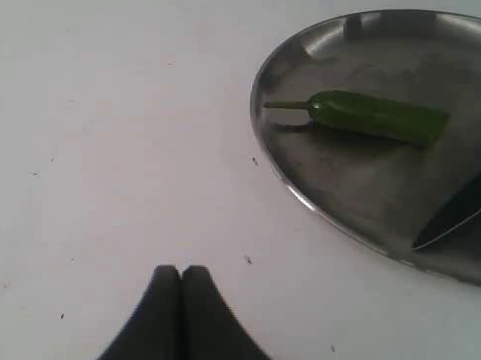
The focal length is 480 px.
> How far the fingers are from the vegetable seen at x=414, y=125? Round it.
approx. 25 cm
> Would the knife remain out ahead of the end effector after it moves 10 cm forward? (yes/no)
yes
